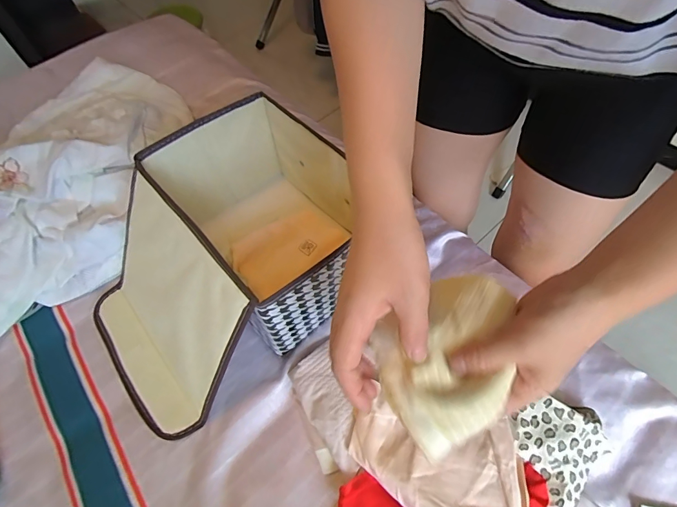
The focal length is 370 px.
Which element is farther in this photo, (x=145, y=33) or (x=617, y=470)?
(x=145, y=33)

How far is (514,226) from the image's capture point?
0.575 m

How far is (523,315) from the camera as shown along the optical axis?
0.889 ft

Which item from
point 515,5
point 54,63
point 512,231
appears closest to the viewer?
point 515,5

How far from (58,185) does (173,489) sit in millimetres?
437

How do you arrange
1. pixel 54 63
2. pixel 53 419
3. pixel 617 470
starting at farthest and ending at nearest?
pixel 54 63, pixel 53 419, pixel 617 470

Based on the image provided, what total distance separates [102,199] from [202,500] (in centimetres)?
42.9

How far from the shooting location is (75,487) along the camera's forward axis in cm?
40.4

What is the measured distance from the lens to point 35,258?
0.515 meters

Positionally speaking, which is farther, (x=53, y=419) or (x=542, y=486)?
(x=53, y=419)

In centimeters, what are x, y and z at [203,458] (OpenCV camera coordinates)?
(-15.3, 23.3, 41.4)

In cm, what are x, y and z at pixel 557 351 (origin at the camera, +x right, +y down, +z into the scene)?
(15.3, 6.9, 25.5)

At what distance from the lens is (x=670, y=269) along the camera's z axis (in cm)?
23.8

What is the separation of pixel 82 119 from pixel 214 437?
1.961ft

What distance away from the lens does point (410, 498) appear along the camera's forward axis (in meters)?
0.336

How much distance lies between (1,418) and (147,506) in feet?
0.771

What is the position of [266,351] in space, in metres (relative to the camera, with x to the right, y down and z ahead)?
(-0.092, 0.126, 0.473)

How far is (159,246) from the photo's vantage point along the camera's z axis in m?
0.428

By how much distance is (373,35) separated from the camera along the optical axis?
0.259 m

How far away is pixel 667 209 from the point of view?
0.821 ft

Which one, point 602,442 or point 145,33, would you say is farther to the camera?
point 145,33

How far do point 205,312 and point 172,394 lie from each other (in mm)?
142

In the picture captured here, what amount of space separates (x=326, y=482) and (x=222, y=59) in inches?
33.04
